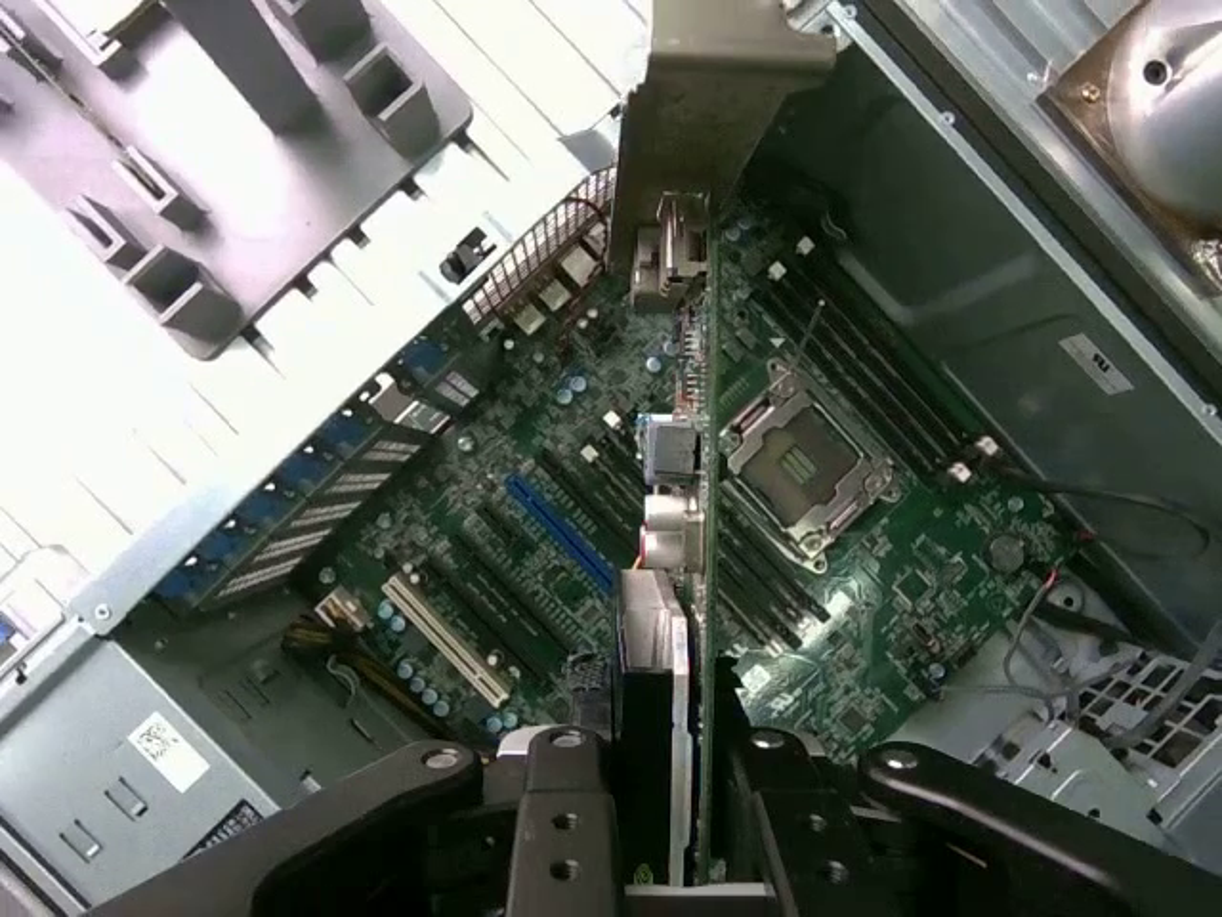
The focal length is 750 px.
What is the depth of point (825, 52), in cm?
9.5
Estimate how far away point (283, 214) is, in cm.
40.8
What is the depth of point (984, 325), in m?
0.344
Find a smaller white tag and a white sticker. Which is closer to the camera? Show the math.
Smaller white tag: pixel (1095, 360), depth ~ 29.9 cm
White sticker: pixel (168, 751), depth ~ 24.7 cm
Comparison: 24.7 < 29.9
Closer to the camera: white sticker
